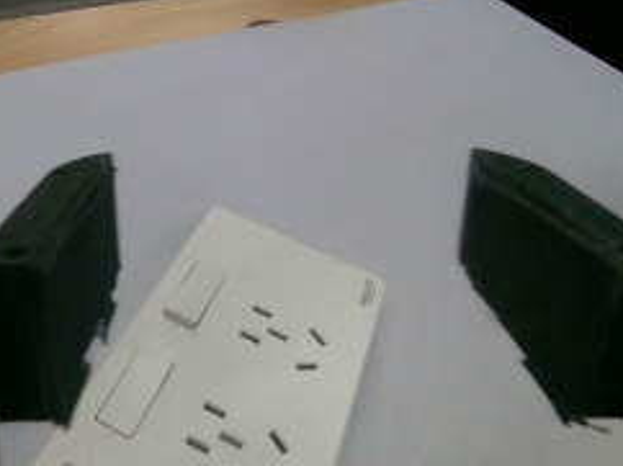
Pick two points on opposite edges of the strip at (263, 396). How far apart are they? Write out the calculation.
Real span ≈ 8.3 cm
Edge pixels: (125, 335), (343, 432)
Span in pixels = sqrt((343 - 125)^2 + (432 - 335)^2) = 239 px
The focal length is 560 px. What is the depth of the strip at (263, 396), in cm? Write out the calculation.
Distance from the camera = focal length * real span / span in pixels = 560 * 8.3 / 239 = 19.4 cm
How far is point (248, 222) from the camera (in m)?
0.252
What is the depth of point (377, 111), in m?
0.378
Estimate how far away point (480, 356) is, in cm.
24.9
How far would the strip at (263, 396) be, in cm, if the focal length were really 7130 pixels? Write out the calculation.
Distance from the camera = focal length * real span / span in pixels = 7130 * 8.3 / 239 = 247.6 cm
